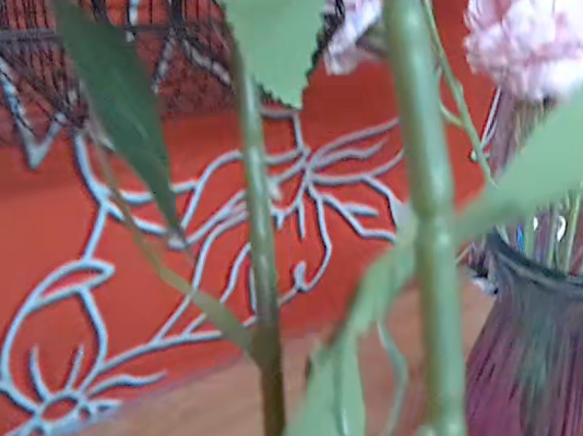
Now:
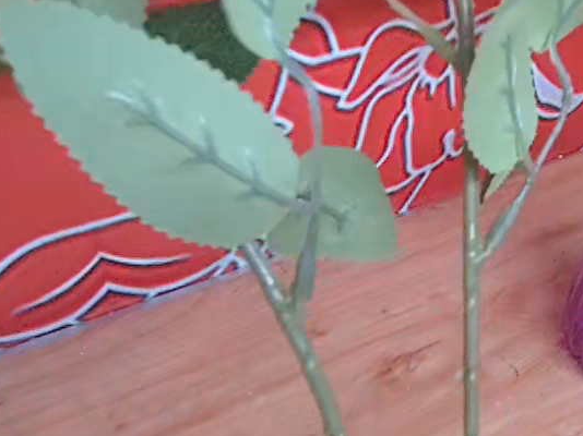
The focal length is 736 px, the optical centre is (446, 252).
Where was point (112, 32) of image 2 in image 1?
moved
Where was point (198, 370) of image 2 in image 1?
out of view
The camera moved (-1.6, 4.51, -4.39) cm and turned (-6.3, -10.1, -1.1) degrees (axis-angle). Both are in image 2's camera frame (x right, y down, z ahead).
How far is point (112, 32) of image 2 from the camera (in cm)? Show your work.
In image 1: it moved, so can't triangulate
Depth ≈ 11.9 cm
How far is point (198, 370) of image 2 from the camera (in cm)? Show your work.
In image 1: out of view, so can't triangulate
Depth ≈ 52.7 cm
